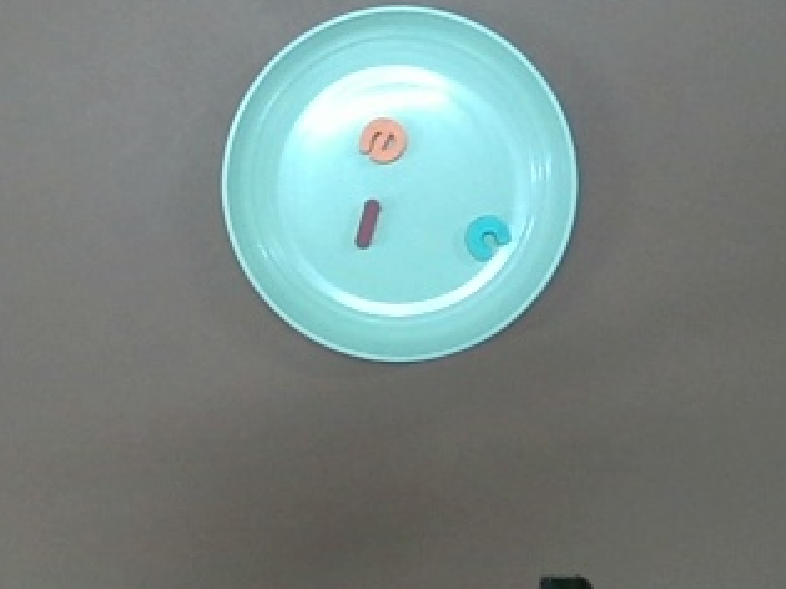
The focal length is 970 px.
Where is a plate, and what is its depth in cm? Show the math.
Location: (400, 148)
Edges: (274, 309), (525, 58)
Span in the image = √((525 − 274)² + (309 − 58)²) = 355 px
True span ≈ 19.7 cm
Distance = focal length × true span / span in the image = 970 × 19.7 / 355 = 53.8 cm
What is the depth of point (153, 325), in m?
0.573
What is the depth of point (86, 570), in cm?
58.4
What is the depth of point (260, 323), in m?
0.571
